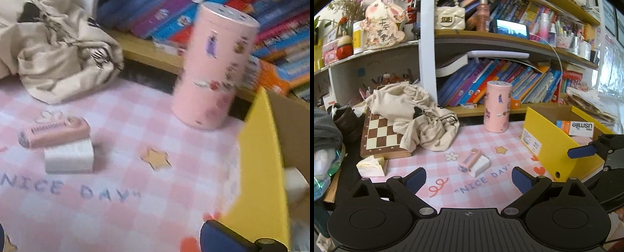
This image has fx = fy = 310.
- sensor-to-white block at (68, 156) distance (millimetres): 303
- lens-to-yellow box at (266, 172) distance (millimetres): 233
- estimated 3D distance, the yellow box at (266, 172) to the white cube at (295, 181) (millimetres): 128
